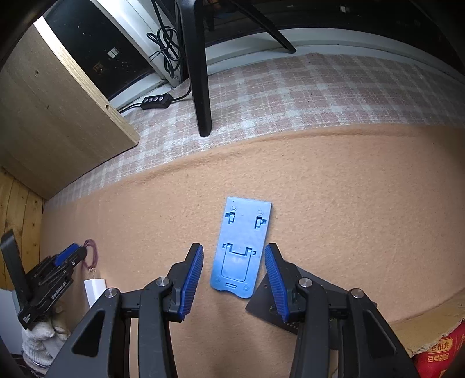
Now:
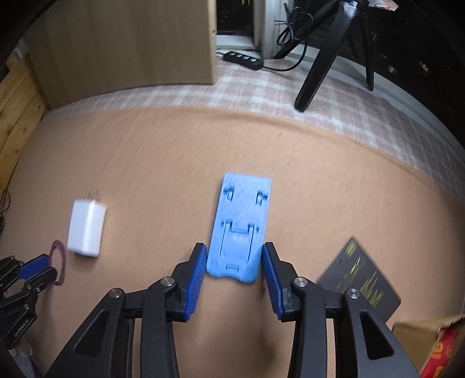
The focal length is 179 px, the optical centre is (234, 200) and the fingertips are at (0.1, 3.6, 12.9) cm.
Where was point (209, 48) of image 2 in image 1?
[113, 121]
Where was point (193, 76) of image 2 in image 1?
[120, 146]
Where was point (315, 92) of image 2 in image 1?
[206, 108]
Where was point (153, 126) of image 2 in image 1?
[110, 204]
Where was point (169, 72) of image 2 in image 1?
[104, 150]
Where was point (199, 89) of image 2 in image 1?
[129, 154]
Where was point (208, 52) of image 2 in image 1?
[115, 124]
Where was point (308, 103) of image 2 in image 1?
[209, 123]
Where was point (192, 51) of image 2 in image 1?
[105, 129]
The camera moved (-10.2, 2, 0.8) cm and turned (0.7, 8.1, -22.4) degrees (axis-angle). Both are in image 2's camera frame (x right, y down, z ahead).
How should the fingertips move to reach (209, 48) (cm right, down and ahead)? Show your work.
In image 1: (113, 121)
Lens distortion: too large to triangulate
Depth ≈ 15.3 cm
Right of the camera ≈ -2.9 cm
Down from the camera ≈ -18.1 cm
Offset = (right, down, depth) − fingertips = (-2.9, -18.1, 15.3) − (0.1, 3.6, 12.9) = (-3.0, -21.7, 2.4) cm
Between the fingers? no
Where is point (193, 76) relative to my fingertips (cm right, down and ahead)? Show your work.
In image 1: (120, 146)
Lens distortion: too large to triangulate
Depth ≈ 19.2 cm
Right of the camera ≈ -5.5 cm
Down from the camera ≈ -16.6 cm
Offset = (right, down, depth) − fingertips = (-5.5, -16.6, 19.2) − (0.1, 3.6, 12.9) = (-5.6, -20.2, 6.3) cm
Between the fingers? no
